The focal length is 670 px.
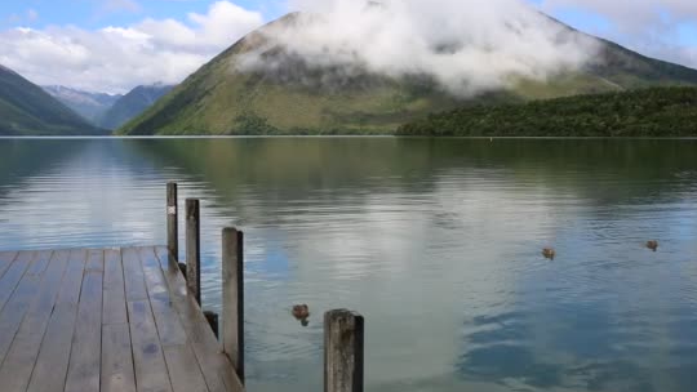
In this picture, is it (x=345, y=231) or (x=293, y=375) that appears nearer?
(x=293, y=375)

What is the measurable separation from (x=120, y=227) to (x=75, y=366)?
20995 mm

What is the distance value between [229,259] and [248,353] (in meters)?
3.87

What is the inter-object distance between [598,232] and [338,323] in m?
23.7

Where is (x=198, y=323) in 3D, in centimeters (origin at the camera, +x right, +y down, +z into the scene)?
(-244, 206, 1095)

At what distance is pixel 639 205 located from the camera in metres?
36.8

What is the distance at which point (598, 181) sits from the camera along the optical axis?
51.5m

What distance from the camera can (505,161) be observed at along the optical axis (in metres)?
79.2

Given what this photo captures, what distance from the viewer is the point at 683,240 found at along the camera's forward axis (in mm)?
26049

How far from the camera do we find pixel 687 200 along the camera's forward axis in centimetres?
3922

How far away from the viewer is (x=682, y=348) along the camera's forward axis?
45.1 ft

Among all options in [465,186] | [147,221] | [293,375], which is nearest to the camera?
[293,375]

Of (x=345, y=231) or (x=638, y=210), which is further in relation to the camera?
(x=638, y=210)

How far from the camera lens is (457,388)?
11.8m

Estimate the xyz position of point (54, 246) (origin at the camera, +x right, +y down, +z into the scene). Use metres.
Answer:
(-10.67, 1.85, 24.55)

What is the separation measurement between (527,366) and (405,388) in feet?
8.45

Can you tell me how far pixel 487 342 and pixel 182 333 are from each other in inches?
261

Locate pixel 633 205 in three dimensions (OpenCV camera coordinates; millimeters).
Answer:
(15506, 527, 36725)

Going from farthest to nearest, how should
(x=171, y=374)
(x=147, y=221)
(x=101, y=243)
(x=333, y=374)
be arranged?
(x=147, y=221)
(x=101, y=243)
(x=171, y=374)
(x=333, y=374)

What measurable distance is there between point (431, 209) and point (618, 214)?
912 cm

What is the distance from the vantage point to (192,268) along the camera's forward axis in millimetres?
13522

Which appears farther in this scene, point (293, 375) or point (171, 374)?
point (293, 375)

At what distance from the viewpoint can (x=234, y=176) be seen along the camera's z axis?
58510 mm
